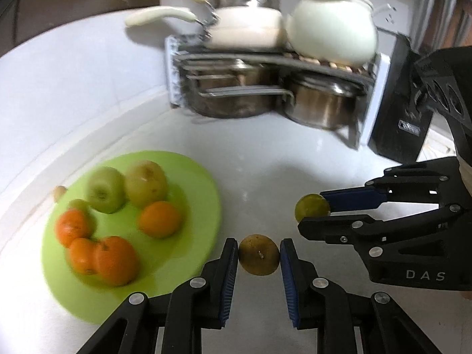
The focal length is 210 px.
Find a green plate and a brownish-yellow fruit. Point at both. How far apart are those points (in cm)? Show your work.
Green plate: pixel (193, 179), depth ≈ 21.9 cm
Brownish-yellow fruit: pixel (259, 255), depth ≈ 11.7 cm
Difference across the image ≈ 8.8 cm
Depth difference = 21.9 - 11.7 = 10.2 cm
Straight-line distance = sqrt(difference across the image^2 + depth difference^2) = sqrt(8.8^2 + 10.2^2) = 13.5 cm
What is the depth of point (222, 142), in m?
0.31
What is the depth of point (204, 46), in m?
0.32
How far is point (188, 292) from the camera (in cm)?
7.1
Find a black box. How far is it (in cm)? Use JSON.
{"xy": [400, 125], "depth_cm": 27.1}
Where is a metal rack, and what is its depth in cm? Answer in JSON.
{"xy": [261, 58], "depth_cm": 27.6}
